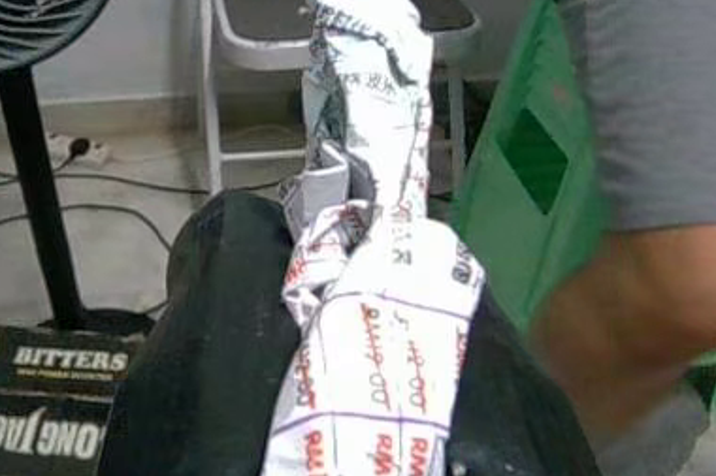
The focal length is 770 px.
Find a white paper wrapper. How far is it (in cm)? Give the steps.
Position in the image: (381, 290)
Edges: (286, 280), (477, 302)
Apparent span = sqrt((477 - 286)**2 + (302 - 280)**2) = 192 px
Physical span ~ 1.6 cm
Distance from the camera = focal length * physical span / apparent span = 770 * 1.6 / 192 = 6.4 cm
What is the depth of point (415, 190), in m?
0.071
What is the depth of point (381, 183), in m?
0.069
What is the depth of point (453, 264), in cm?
6.6
